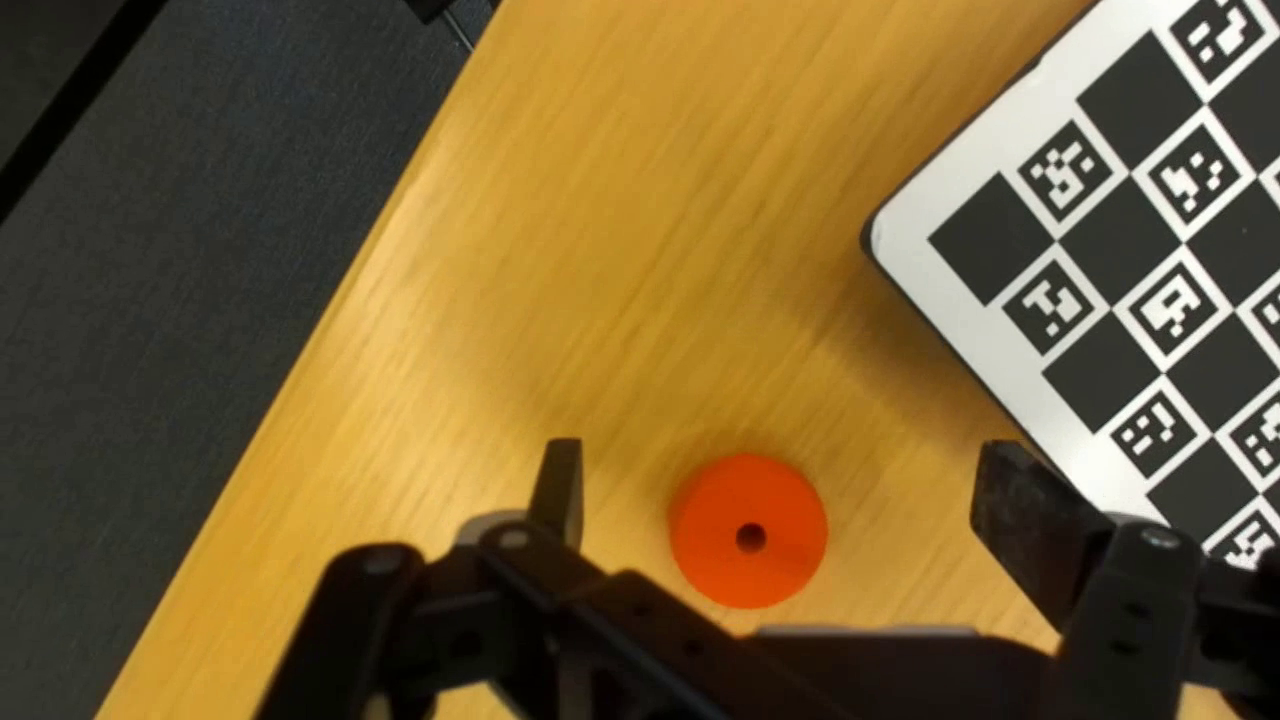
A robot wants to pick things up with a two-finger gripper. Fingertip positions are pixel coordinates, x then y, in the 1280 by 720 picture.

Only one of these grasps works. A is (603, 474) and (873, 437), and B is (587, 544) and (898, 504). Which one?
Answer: B

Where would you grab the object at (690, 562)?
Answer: [[633, 566], [858, 478]]

